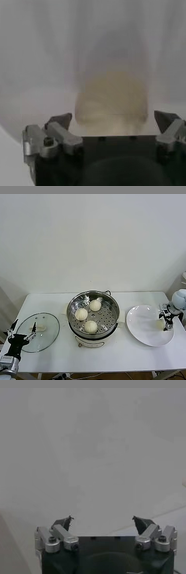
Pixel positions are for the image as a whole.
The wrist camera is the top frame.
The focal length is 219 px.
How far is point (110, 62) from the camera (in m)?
0.248
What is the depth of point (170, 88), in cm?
25.8
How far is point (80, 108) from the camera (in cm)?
24.6
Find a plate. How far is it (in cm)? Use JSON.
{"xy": [28, 44], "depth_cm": 23.3}
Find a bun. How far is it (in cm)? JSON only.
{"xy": [112, 102], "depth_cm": 24.9}
